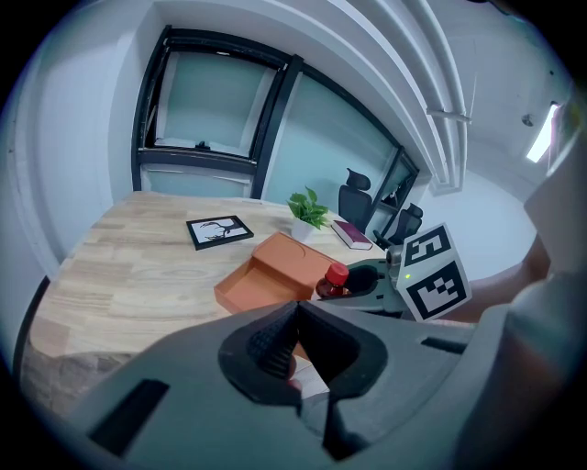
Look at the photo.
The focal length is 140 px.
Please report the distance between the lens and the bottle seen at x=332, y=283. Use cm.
19.2cm
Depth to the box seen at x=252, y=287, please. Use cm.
31.7cm
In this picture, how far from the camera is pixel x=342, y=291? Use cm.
20.0cm
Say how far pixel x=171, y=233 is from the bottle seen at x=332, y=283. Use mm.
495mm
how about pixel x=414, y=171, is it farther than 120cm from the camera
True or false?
true
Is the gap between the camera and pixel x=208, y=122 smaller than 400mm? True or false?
false
